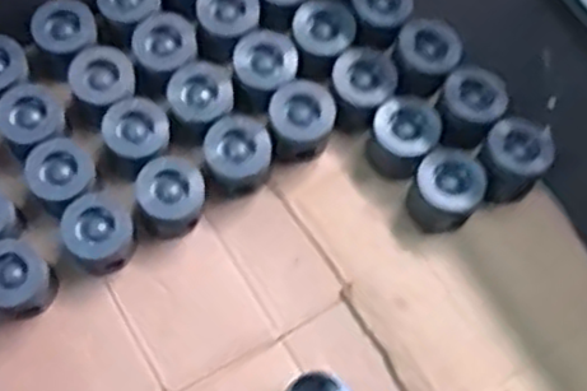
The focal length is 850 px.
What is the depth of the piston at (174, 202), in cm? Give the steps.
Edges: (168, 156), (168, 238)
Real size ~ 11.0 cm
Size in the image = 238 - 156 = 82 px
Distance from the camera = focal length * real size / size in the image = 850 * 11.0 / 82 = 114.0 cm
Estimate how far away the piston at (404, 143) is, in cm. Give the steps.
Edges: (403, 96), (403, 179)
Real size ~ 11.1 cm
Size in the image = 179 - 96 = 83 px
Distance from the camera = focal length * real size / size in the image = 850 * 11.1 / 83 = 113.7 cm
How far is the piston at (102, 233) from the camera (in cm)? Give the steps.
Edges: (97, 193), (97, 274)
Real size ~ 10.5 cm
Size in the image = 274 - 193 = 81 px
Distance from the camera = focal length * real size / size in the image = 850 * 10.5 / 81 = 110.2 cm
